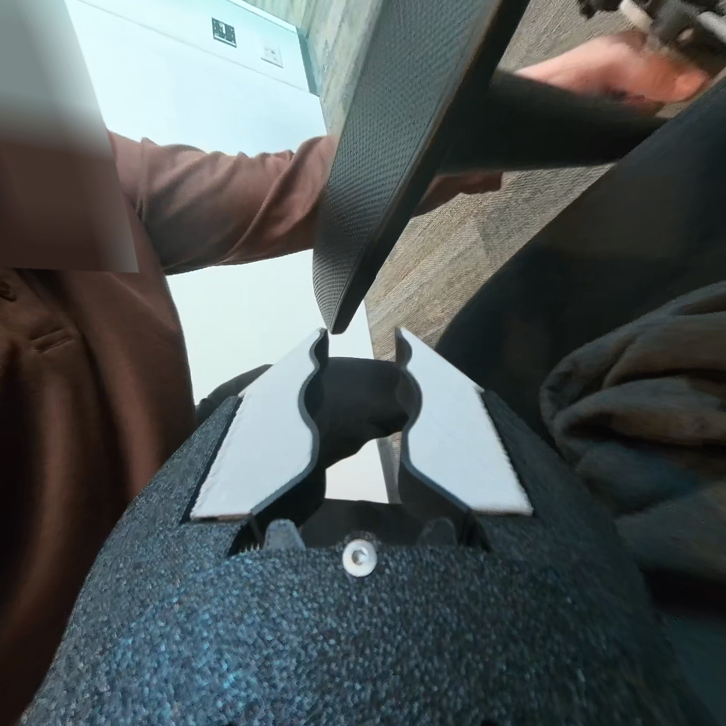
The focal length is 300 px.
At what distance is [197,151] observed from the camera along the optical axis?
1.102 feet

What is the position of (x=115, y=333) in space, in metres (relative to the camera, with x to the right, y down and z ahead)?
(-0.231, -0.027, 0.284)

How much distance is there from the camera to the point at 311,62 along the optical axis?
6.259 ft

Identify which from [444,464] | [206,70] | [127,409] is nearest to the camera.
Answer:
[444,464]

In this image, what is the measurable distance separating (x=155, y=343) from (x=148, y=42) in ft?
6.442

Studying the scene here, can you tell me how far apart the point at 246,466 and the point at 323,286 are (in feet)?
0.707

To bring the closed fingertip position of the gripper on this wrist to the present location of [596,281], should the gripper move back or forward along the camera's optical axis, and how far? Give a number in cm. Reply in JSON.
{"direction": "forward", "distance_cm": 7.6}

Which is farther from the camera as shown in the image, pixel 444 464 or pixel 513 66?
pixel 513 66

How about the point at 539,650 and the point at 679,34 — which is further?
the point at 679,34

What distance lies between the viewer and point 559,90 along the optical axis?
0.592ft

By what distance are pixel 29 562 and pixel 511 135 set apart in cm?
42.0

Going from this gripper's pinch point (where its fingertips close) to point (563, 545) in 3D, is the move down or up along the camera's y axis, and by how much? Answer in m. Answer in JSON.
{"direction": "down", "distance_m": 0.048}

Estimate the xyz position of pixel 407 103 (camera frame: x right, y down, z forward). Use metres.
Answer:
(0.022, -0.126, 0.148)

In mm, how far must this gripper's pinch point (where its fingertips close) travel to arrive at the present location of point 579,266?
200

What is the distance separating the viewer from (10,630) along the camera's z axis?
0.644 ft

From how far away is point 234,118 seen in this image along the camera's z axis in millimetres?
1479

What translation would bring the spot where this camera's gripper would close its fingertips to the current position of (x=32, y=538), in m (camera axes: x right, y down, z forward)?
(-0.231, 0.137, 0.060)

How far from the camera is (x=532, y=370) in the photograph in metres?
0.275

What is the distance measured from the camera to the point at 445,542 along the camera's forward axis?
0.057 meters

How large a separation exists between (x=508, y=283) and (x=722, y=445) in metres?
0.189

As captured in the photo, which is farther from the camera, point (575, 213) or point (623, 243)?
point (575, 213)

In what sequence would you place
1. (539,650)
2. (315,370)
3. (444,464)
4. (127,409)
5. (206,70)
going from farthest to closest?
1. (206,70)
2. (127,409)
3. (315,370)
4. (444,464)
5. (539,650)

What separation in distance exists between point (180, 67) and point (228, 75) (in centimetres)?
22.6

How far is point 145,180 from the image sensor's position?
0.301 meters

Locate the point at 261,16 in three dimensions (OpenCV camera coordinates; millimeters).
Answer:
(-605, -2071, 1822)

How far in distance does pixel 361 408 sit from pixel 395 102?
16.57 inches

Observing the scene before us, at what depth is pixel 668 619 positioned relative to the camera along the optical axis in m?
0.124
